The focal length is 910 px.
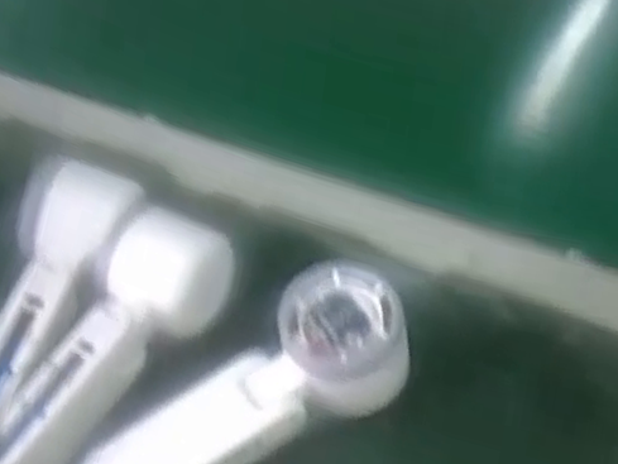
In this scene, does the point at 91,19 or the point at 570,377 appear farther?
the point at 91,19

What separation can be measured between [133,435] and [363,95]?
3.510 feet

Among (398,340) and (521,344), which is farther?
(521,344)

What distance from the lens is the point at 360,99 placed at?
1417 mm

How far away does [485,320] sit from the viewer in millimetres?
479

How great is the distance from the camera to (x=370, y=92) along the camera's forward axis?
142.2cm

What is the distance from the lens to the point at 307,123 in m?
1.390

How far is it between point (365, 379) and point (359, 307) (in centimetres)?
3.3

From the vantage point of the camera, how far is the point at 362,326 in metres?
0.418

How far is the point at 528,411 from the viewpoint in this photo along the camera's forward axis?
1.566ft

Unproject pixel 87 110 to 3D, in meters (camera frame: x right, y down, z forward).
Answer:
(-0.153, -0.084, 0.626)

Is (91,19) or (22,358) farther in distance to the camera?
(91,19)

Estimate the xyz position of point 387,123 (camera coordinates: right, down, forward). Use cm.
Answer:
(12.2, -16.9, 144.0)

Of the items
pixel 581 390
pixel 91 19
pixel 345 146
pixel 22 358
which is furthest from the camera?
pixel 345 146

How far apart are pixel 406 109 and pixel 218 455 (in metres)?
1.103

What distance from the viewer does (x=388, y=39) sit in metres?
1.410

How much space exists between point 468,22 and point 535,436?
1.061 metres

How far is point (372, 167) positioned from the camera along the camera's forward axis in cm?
145.4

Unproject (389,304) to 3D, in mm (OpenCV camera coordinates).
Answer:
(37, 33, 419)

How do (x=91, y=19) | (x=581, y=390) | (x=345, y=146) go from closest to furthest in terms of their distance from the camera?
1. (x=581, y=390)
2. (x=91, y=19)
3. (x=345, y=146)

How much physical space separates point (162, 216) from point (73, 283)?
5.6cm

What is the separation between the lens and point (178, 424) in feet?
1.331

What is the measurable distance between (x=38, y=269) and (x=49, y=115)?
6.85 inches
